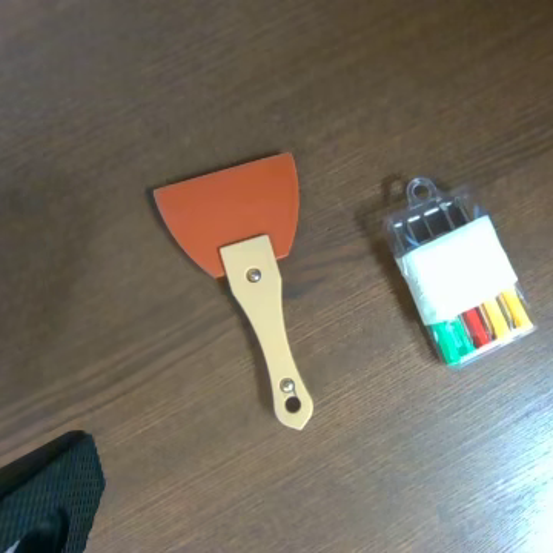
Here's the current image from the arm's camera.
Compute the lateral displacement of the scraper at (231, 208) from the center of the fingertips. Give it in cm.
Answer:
7.2 centimeters left
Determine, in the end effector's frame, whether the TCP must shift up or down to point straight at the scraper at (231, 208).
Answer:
down
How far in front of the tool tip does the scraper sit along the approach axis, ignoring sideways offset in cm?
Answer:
25.8 centimeters
